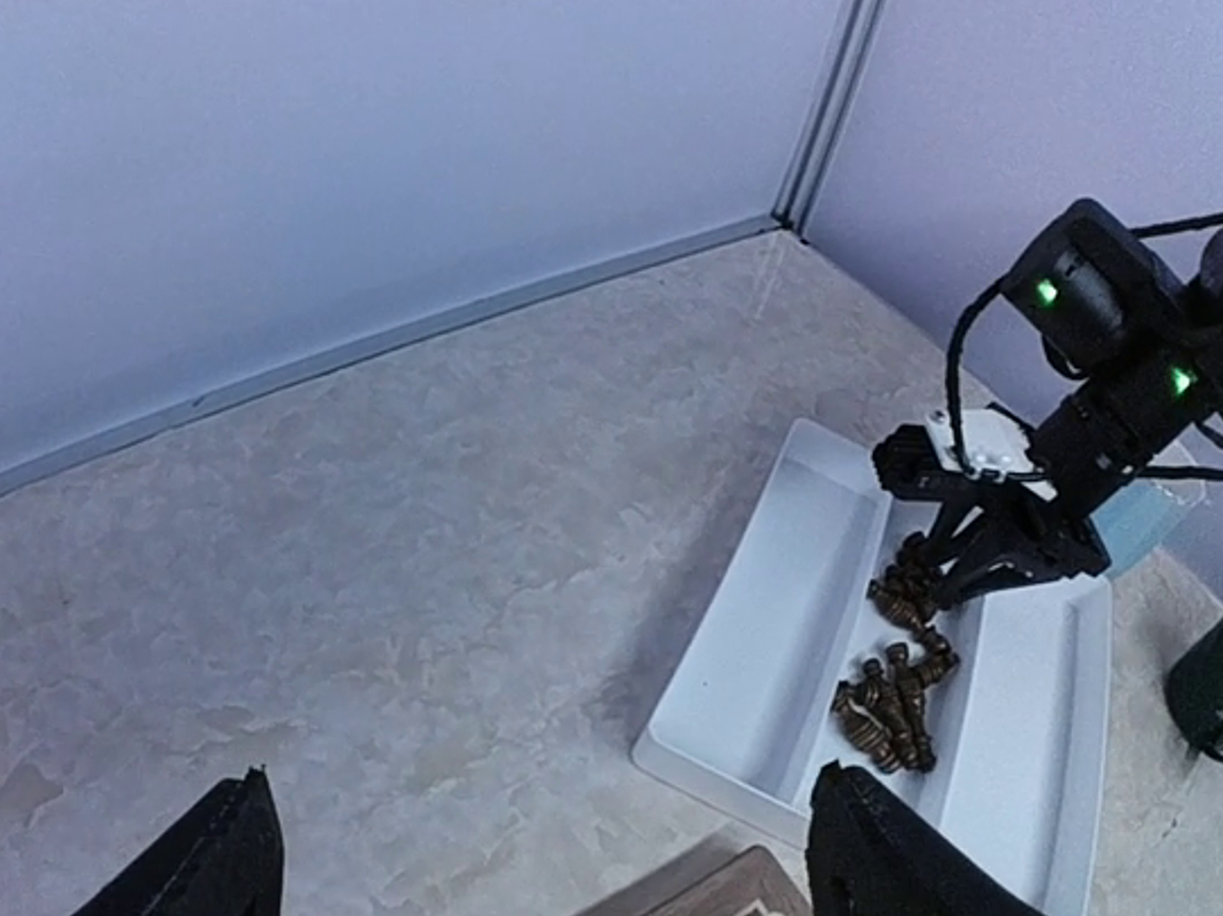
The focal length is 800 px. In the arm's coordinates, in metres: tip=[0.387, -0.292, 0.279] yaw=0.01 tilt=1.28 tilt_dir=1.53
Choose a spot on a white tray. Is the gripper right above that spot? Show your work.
White tray: pixel (742, 733)
Where the gripper would land: below the picture
Error right in the picture ≈ 0.147 m
Error up in the picture ≈ 0.137 m
Picture right, in the arm's axes = (cos(yaw), sin(yaw)) = (cos(0.01), sin(0.01)) = (1.000, 0.010)
Picture up, in the arm's axes = (-sin(yaw), cos(yaw)) = (-0.010, 1.000)
Move = error right × picture right + error up × picture up = 0.147 × (1.000, 0.010) + 0.137 × (-0.010, 1.000) = (0.146, 0.138) m
Target = tip + move = (0.387, -0.292) + (0.146, 0.138) = (0.533, -0.154) m
Distance to move = √(0.146² + 0.138²) = 0.201 m
Lined up (within 0.02 m)? 0.201 ≥ 0.02, so no
